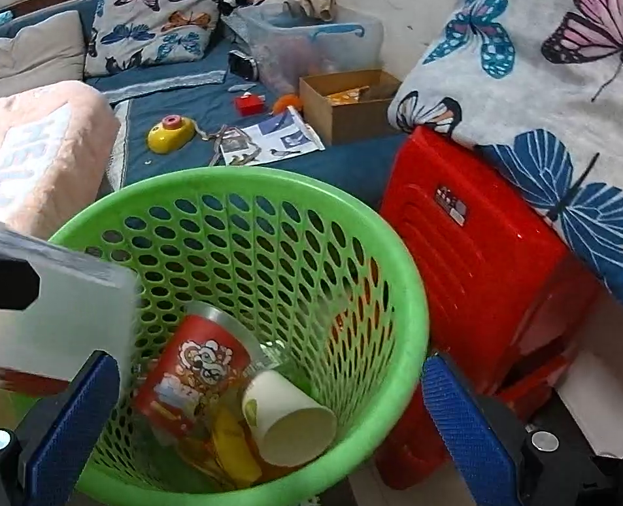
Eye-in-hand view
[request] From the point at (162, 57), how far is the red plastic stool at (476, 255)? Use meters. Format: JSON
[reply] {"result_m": 1.566}
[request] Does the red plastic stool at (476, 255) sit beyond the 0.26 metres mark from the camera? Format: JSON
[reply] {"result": true}
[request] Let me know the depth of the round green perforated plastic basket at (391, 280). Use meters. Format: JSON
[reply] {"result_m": 0.262}
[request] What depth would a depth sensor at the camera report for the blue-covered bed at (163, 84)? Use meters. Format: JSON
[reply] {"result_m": 1.305}
